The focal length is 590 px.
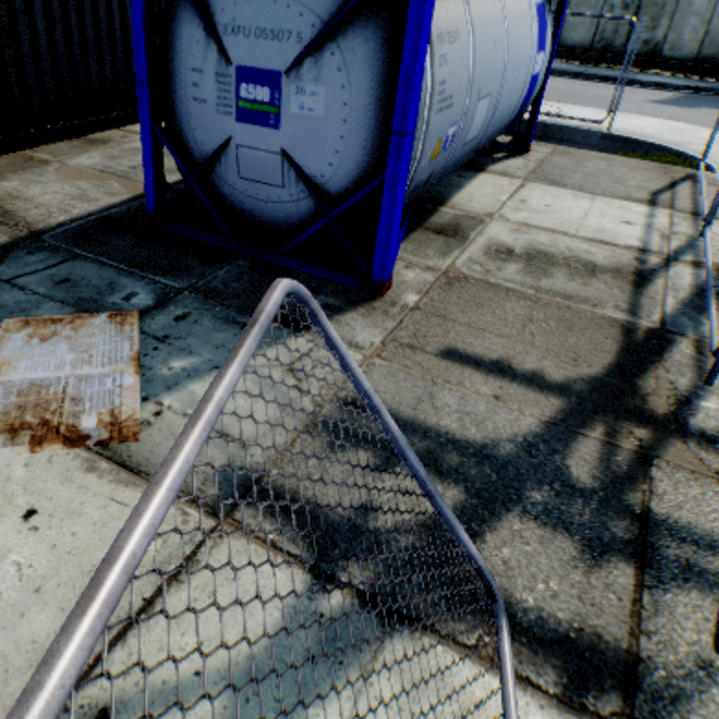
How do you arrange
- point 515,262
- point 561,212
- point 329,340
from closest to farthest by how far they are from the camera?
point 329,340, point 515,262, point 561,212

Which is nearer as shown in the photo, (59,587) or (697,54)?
(59,587)

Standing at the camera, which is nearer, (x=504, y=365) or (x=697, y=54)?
(x=504, y=365)

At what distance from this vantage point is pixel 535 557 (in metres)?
3.35

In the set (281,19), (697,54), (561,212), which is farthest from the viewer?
(697,54)

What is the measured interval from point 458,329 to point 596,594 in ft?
8.43

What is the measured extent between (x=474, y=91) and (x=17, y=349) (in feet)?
17.1

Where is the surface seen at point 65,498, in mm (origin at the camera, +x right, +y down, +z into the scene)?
(-1659, 776, 3217)

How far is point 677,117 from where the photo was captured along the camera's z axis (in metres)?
16.6

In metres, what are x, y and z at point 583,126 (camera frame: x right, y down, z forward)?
(4.93, -5.25, 13.42)

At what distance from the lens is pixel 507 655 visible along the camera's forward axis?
2838 millimetres

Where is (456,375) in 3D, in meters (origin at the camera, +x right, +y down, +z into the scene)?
(0.73, 0.11, 4.70)

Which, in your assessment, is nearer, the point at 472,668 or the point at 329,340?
the point at 329,340

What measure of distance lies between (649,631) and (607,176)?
865cm

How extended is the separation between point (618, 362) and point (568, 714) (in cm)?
313

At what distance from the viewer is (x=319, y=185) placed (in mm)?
5455

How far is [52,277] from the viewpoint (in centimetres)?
523

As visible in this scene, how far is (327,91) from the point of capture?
4942mm

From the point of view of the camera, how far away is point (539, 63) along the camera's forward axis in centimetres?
923

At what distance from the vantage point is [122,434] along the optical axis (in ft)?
12.1

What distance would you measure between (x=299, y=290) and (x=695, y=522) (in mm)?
2886

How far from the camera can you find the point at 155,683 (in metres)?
2.52

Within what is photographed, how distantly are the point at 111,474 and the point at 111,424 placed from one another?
45 cm
